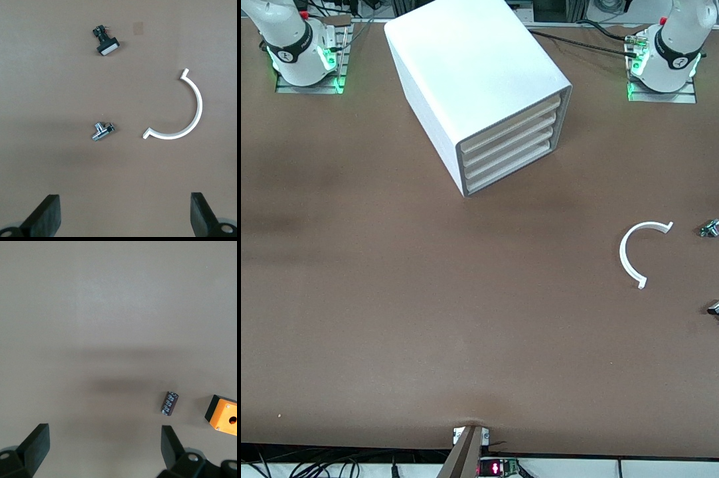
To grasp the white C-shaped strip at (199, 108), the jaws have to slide right.
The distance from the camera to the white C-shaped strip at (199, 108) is 20.8 in.
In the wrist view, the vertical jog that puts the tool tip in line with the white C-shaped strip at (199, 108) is 1.8 in up.
